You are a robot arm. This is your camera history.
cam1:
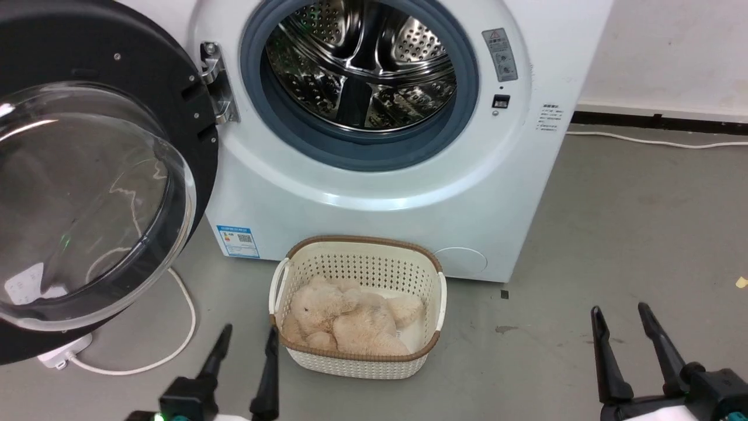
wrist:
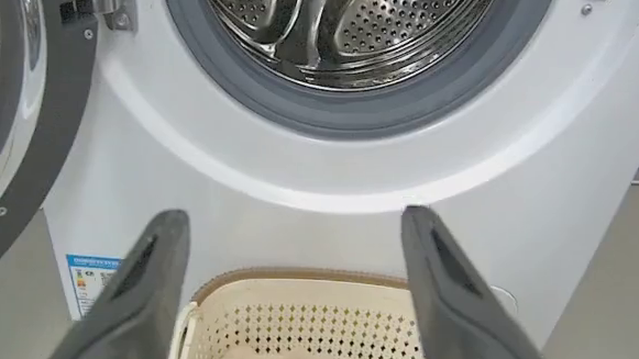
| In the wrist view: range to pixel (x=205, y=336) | 578mm |
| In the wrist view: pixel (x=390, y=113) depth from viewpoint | 530mm |
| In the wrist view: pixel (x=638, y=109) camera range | 499mm |
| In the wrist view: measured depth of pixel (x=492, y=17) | 498mm |
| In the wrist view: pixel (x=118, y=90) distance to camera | 497mm |
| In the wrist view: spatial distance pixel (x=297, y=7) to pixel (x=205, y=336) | 509mm |
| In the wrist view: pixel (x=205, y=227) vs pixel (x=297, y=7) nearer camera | pixel (x=205, y=227) |
